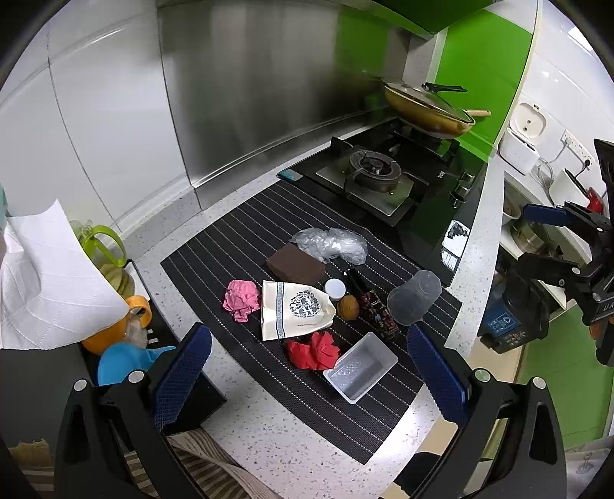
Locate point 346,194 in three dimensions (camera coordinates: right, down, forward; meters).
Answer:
(0.071, -0.127, 0.442)

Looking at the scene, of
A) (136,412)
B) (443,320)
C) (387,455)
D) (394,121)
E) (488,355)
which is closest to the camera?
(136,412)

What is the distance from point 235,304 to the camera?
11.50 inches

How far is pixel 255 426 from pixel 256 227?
0.317 metres

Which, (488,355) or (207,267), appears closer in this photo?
(207,267)

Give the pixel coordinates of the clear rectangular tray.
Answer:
(361, 367)

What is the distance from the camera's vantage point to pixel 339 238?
1.174 feet

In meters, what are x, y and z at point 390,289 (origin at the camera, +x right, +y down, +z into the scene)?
(0.126, 0.046, 0.355)

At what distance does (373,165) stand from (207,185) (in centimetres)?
34.3

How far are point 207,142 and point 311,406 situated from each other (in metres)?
0.438

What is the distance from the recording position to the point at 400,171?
1.531 ft

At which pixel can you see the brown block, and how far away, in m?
[296, 264], 0.334 m

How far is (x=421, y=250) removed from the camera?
0.396 metres

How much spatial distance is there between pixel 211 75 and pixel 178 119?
0.292 feet

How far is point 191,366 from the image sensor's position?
0.083 metres

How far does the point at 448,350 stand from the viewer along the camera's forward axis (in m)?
0.077

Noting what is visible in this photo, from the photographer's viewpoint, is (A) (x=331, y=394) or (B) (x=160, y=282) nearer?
(A) (x=331, y=394)

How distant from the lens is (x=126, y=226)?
1.018 ft

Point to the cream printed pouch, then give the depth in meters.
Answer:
(294, 309), 0.308 meters

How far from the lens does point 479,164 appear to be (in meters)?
0.660
